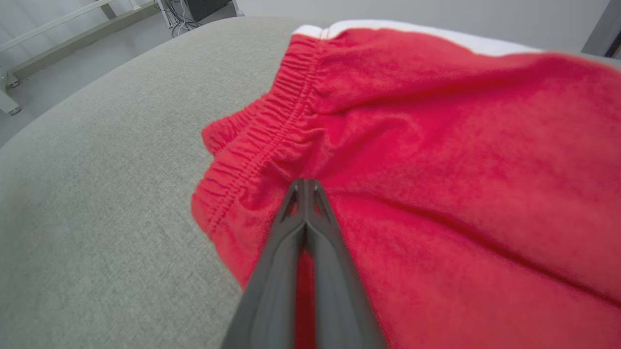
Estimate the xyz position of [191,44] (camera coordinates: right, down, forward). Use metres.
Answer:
(-0.182, -0.199, 0.359)

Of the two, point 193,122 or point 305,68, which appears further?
point 193,122

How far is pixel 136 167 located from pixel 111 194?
0.081ft

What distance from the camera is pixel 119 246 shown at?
13.5cm

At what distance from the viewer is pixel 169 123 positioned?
0.205 metres

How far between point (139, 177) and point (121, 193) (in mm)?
16

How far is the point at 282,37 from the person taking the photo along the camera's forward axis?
309mm

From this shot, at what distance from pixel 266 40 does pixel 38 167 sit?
0.909ft

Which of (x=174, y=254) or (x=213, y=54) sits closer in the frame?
(x=174, y=254)

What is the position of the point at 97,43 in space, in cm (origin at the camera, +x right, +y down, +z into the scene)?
(-187.3, -115.6, 199.3)

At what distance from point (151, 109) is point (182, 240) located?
6.53 inches

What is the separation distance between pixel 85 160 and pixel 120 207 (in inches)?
3.38

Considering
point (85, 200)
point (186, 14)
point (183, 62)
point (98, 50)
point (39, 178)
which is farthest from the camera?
point (98, 50)

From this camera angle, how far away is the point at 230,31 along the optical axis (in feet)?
1.233

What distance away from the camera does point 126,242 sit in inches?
5.33

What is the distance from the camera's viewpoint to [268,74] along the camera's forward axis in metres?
0.232

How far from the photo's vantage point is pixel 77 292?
0.123m

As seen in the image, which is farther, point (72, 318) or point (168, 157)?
point (168, 157)

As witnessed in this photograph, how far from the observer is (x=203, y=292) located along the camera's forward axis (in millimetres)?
109

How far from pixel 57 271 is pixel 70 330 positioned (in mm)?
44

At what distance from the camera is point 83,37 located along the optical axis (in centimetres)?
186.8

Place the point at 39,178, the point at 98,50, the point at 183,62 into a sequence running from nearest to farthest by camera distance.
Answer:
the point at 39,178 → the point at 183,62 → the point at 98,50

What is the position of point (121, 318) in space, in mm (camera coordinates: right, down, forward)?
(-89, 68, 109)
